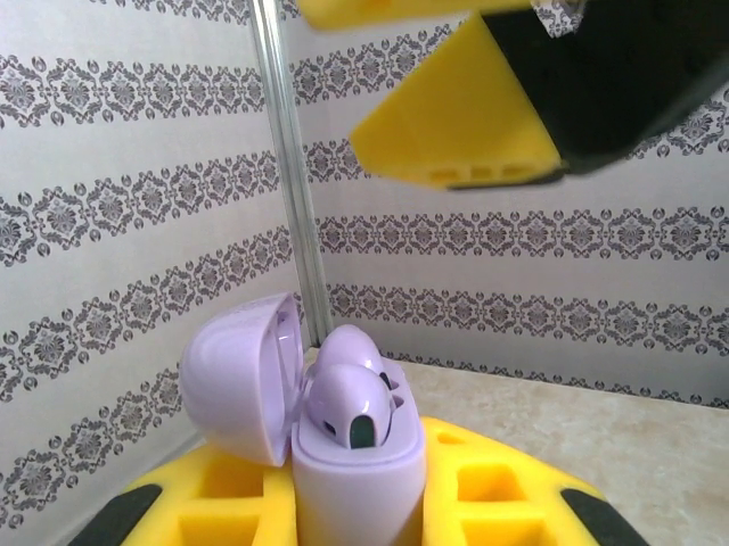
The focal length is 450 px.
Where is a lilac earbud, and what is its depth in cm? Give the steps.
Position in the image: (347, 400)
Opposite edges: (306, 406), (391, 406)
Apparent span = 391 − 306 = 85 px
Real span ≈ 1.3 cm
Depth = focal length × real span ÷ apparent span = 450 × 1.3 ÷ 85 = 6.9 cm
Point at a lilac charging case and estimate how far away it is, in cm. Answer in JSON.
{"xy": [244, 381], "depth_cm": 5.8}
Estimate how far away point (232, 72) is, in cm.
70.9
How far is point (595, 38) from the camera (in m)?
0.127
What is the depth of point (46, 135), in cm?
48.6
